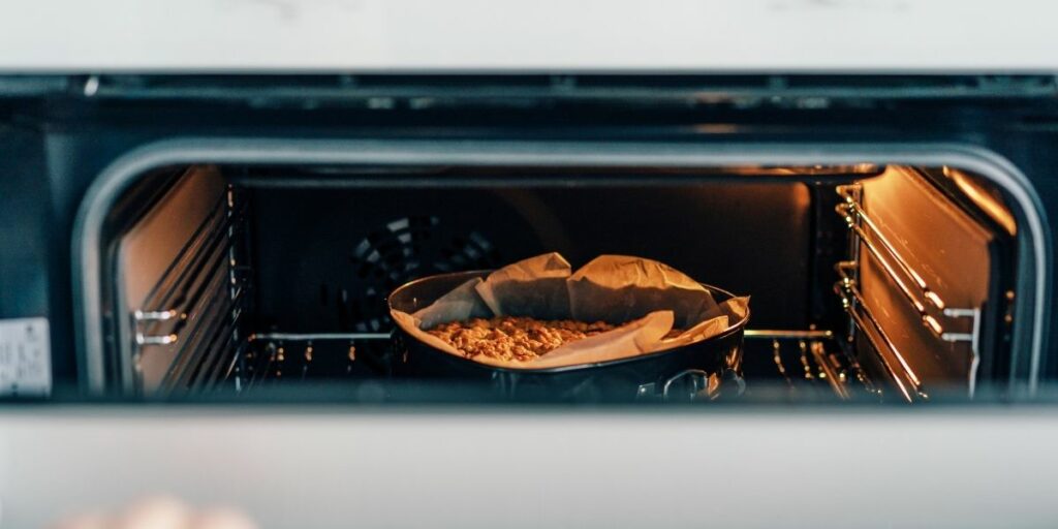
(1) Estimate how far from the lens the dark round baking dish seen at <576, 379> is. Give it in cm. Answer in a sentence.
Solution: The depth is 108.4cm.
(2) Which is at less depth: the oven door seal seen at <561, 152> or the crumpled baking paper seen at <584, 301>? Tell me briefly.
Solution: The oven door seal, by the look of it.
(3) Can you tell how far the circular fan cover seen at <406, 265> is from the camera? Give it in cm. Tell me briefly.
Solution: About 128.2cm.
